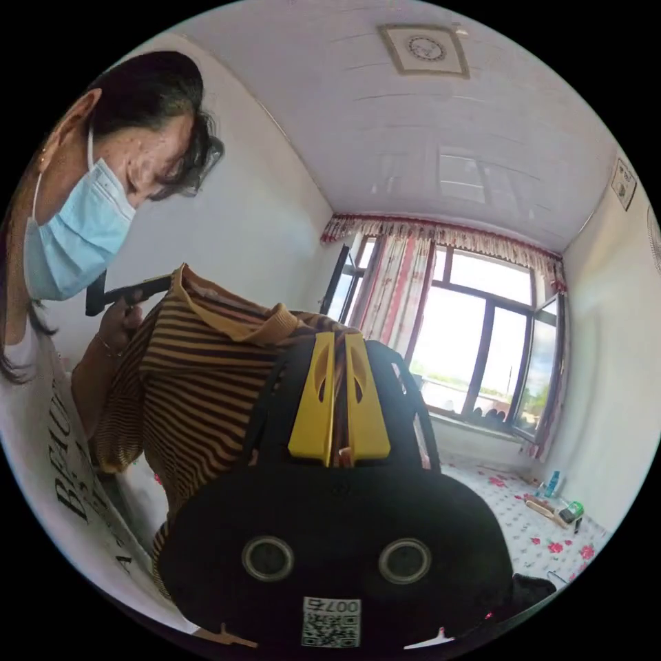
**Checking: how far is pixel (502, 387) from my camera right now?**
It's roughly 71.7 inches from the lens.

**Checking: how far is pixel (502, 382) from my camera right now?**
It's roughly 72.0 inches from the lens.

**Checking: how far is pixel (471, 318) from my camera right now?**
It's roughly 82.2 inches from the lens.

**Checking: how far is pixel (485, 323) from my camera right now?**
It's roughly 79.0 inches from the lens.

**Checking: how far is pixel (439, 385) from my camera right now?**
It's roughly 83.8 inches from the lens.

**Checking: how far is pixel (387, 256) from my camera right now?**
It's roughly 96.1 inches from the lens.

